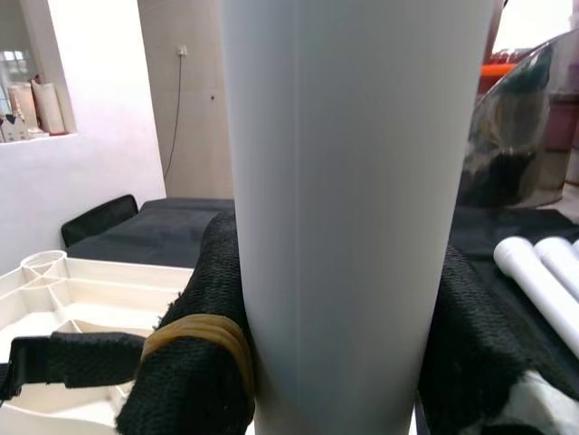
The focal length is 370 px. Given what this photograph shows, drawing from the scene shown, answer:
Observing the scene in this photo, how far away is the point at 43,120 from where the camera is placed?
1029 mm

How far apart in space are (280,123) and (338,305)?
0.030 metres

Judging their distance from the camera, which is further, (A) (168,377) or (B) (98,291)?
(B) (98,291)

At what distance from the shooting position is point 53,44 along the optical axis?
1.016m

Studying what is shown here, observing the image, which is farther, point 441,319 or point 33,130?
point 33,130

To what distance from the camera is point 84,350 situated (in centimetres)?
17.1

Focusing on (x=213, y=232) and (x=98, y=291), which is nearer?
(x=213, y=232)

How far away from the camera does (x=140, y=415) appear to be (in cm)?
5.3

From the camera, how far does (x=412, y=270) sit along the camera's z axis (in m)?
0.057

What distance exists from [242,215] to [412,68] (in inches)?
1.36

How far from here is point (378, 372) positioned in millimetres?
59

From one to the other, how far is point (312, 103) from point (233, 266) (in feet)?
0.108

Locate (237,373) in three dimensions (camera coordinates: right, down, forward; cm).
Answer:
(-0.8, 2.5, 5.6)

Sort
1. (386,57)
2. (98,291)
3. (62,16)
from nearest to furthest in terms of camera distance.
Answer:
(386,57) → (98,291) → (62,16)

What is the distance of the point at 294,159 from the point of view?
5.9 centimetres

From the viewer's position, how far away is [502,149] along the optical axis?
0.739m

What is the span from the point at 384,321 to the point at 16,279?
522mm

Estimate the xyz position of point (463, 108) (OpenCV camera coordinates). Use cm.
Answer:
(2.9, -1.8, 6.1)

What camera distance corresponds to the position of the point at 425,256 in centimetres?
5.8

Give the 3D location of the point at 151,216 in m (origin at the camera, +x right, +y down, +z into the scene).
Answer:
(-0.316, 0.005, 0.828)

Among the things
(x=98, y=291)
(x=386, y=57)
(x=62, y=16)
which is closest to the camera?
(x=386, y=57)

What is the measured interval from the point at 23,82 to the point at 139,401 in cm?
127.8

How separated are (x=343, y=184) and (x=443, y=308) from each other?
2.8 centimetres
